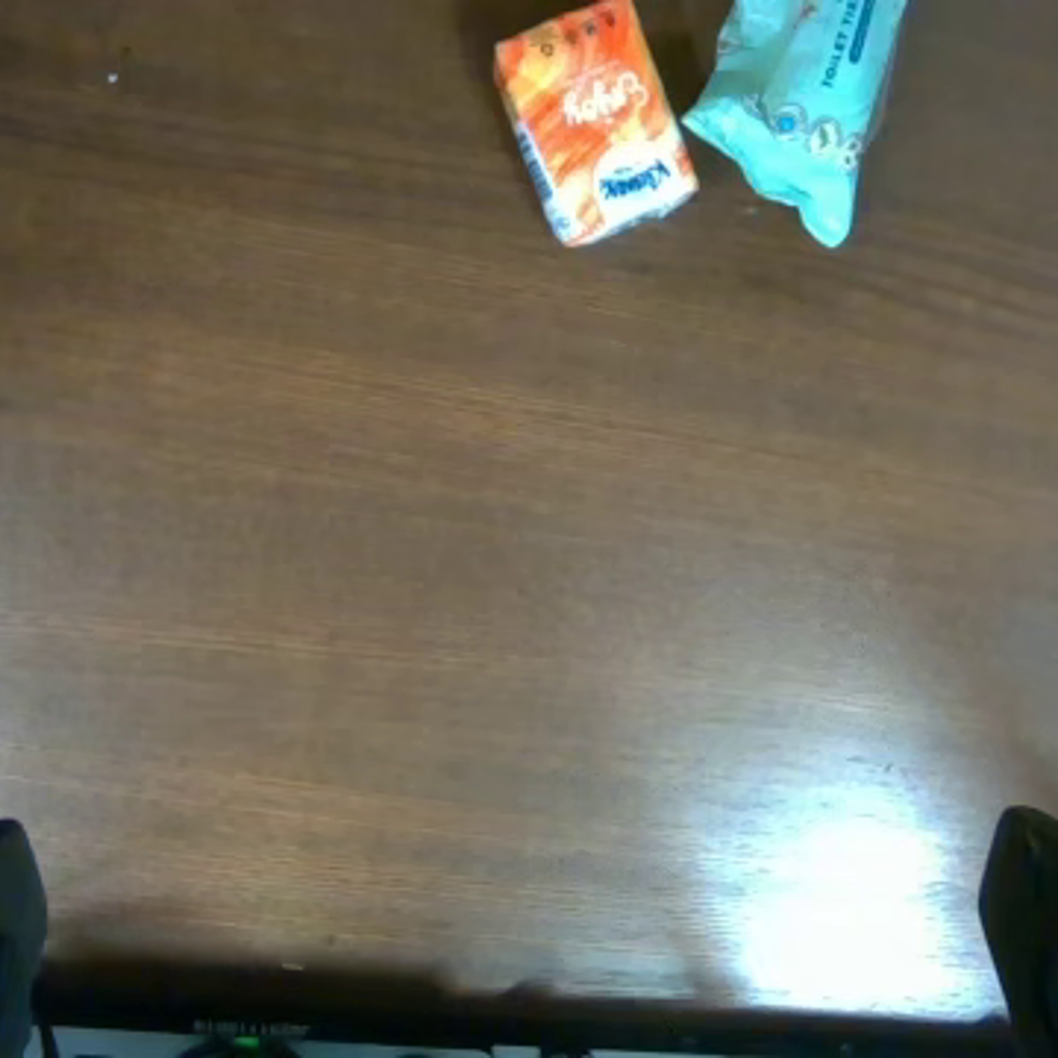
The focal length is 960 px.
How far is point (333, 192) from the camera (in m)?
0.359
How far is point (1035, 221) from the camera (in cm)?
40.4
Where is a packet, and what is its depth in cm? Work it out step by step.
Pixel: (789, 113)
Edge pixels: (708, 79), (878, 126)
Span in pixels = sqrt((878 - 708)^2 + (126 - 79)^2) = 176 px
Real span: about 6.5 cm
Depth = focal length * real span / span in pixels = 960 * 6.5 / 176 = 35.5 cm
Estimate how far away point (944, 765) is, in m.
0.430
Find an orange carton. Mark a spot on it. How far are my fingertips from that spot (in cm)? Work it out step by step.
Where the fingertips would meet: pixel (510, 868), depth: about 9.5 cm
Orange carton: pixel (580, 83), depth: about 34.0 cm
Ahead = object depth - fingertip depth = 34.0 - 9.5 = 24.5 cm
Right of the fingertips: about 2.3 cm
Down from the fingertips: about -19.3 cm
Distance = sqrt(ahead^2 + right^2 + down^2) = sqrt(24.5^2 + 2.3^2 + (-19.3)^2) = 31.3 cm
